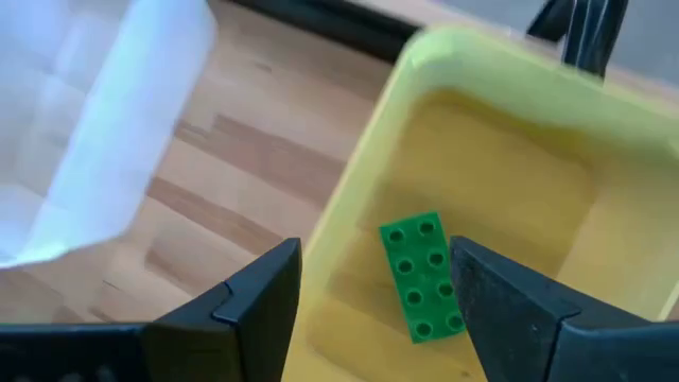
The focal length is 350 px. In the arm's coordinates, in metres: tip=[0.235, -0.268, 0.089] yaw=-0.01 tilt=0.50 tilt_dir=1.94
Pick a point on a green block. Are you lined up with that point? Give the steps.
Green block: pixel (414, 237)
Where the gripper would land: (393, 241)
Gap right in the image ≈ 0.010 m
Gap up in the image ≈ 0.002 m
Image right, in the arm's axes = (cos(yaw), sin(yaw)) = (cos(-0.01), sin(-0.01)) = (1.000, -0.010)
Image up, in the arm's axes = (-sin(yaw), cos(yaw)) = (0.010, 1.000)
Move = gap right × image right + gap up × image up = 0.010 × (1.000, -0.010) + 0.002 × (0.010, 1.000) = (0.010, 0.002) m
New position = tip + move = (0.235, -0.268) + (0.010, 0.002) = (0.245, -0.266) m
Length of the move = √(0.010² + 0.002²) = 0.010 m
Lined up (within 0.02 m)? 0.010 < 0.02, so yes
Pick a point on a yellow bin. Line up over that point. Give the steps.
Yellow bin: pixel (505, 144)
Where the gripper would land: (393, 241)
Gap right in the image ≈ 0.061 m
Gap up in the image ≈ 0.054 m
Image right, in the arm's axes = (cos(yaw), sin(yaw)) = (cos(-0.01), sin(-0.01)) = (1.000, -0.010)
Image up, in the arm's axes = (-sin(yaw), cos(yaw)) = (0.010, 1.000)
Move = gap right × image right + gap up × image up = 0.061 × (1.000, -0.010) + 0.054 × (0.010, 1.000) = (0.062, 0.053) m
New position = tip + move = (0.235, -0.268) + (0.062, 0.053) = (0.297, -0.215) m
Length of the move = √(0.062² + 0.053²) = 0.082 m
Lined up already (within 0.02 m)? 0.082 ≥ 0.02, so no
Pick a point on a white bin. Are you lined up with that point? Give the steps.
White bin: pixel (125, 44)
Where the gripper would land: (393, 241)
Gap right in the image ≈ -0.123 m
Gap up in the image ≈ 0.094 m
Image right, in the arm's axes = (cos(yaw), sin(yaw)) = (cos(-0.01), sin(-0.01)) = (1.000, -0.010)
Image up, in the arm's axes = (-sin(yaw), cos(yaw)) = (0.010, 1.000)
Move = gap right × image right + gap up × image up = -0.123 × (1.000, -0.010) + 0.094 × (0.010, 1.000) = (-0.122, 0.095) m
New position = tip + move = (0.235, -0.268) + (-0.122, 0.095) = (0.113, -0.173) m
Length of the move = √((-0.122)² + 0.095²) = 0.155 m
Lined up (within 0.02 m)? 0.155 ≥ 0.02, so no
